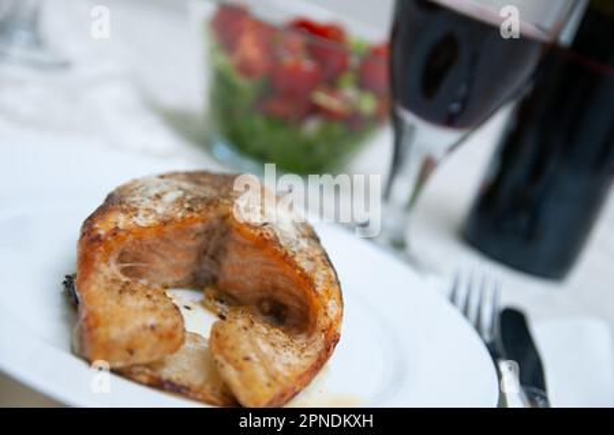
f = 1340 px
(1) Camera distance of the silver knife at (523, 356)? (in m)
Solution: 0.652 m
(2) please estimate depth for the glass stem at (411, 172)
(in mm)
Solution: 824 mm
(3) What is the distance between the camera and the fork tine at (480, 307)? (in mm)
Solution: 703 mm
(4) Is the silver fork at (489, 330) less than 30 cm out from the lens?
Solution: no
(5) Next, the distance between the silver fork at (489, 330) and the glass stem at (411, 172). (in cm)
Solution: 16.4 cm
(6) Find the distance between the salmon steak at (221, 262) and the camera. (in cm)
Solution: 59.8 cm
